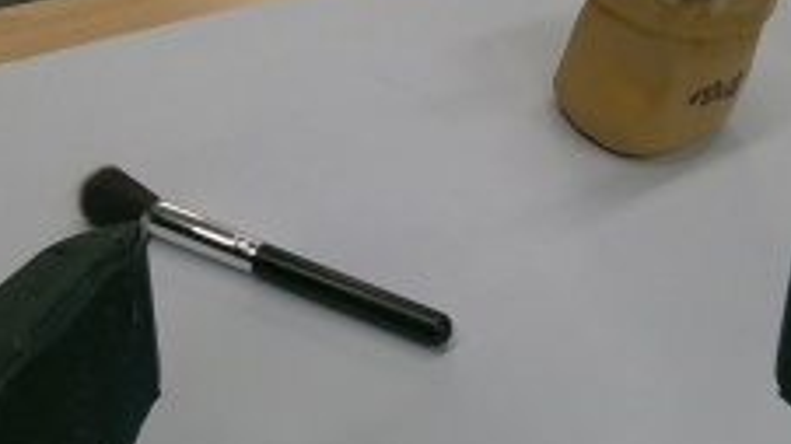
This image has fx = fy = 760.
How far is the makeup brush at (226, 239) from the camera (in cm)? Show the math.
Real span: about 14.5 cm
Endpoints: (81, 187), (450, 321)
Apparent span = sqrt((450 - 81)^2 + (321 - 187)^2) = 393 px
Depth = focal length * real span / apparent span = 760 * 14.5 / 393 = 28.0 cm
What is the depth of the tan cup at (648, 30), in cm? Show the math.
Real span: about 7.3 cm
Endpoints: (585, 6), (748, 69)
Apparent span = sqrt((748 - 585)^2 + (69 - 6)^2) = 175 px
Depth = focal length * real span / apparent span = 760 * 7.3 / 175 = 31.7 cm
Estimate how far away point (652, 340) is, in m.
0.263
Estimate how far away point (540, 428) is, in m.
0.236
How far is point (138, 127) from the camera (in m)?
0.337
